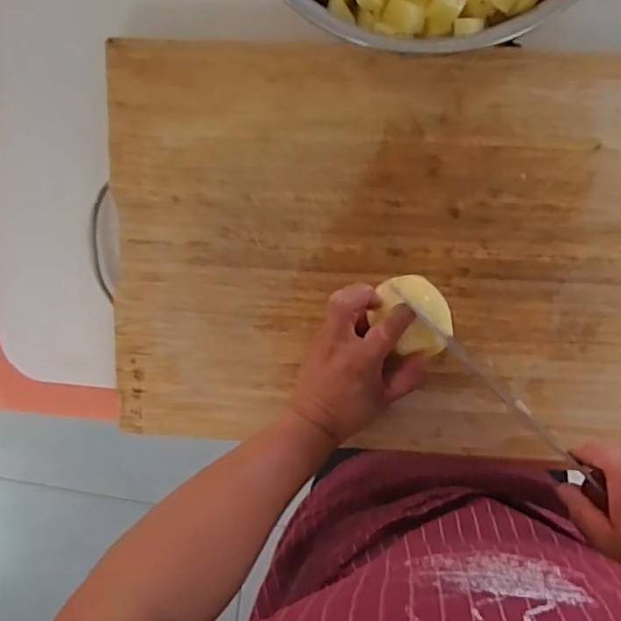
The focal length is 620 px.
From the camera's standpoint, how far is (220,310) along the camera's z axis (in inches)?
22.23

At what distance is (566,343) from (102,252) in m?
0.427

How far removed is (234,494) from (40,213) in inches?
13.52

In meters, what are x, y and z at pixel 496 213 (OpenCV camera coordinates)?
(0.158, -0.082, 0.526)

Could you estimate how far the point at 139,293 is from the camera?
0.581 meters

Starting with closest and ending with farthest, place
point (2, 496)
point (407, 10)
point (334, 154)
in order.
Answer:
point (407, 10)
point (334, 154)
point (2, 496)

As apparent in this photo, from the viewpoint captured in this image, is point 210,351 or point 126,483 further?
point 126,483

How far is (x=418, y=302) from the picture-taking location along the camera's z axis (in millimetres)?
505

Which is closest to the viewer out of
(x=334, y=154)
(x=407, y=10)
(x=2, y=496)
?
(x=407, y=10)

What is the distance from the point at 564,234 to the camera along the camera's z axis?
1.710 feet

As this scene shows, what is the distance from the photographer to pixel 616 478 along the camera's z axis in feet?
1.192

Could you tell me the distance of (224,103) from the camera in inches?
21.75

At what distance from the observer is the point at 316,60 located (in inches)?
20.86

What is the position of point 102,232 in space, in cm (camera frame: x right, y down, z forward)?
(-18.8, -6.9, 59.2)

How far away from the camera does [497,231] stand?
52.7 cm

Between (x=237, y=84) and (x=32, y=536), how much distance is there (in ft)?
4.303

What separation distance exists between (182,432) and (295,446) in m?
0.155

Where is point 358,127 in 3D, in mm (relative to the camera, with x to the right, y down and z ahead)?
(41, -151, 533)

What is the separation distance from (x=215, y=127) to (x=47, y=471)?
46.84 inches

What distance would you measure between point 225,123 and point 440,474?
381 millimetres

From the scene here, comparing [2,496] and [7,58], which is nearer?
[7,58]

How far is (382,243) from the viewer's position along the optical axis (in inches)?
21.42

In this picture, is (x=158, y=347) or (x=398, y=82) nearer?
(x=398, y=82)
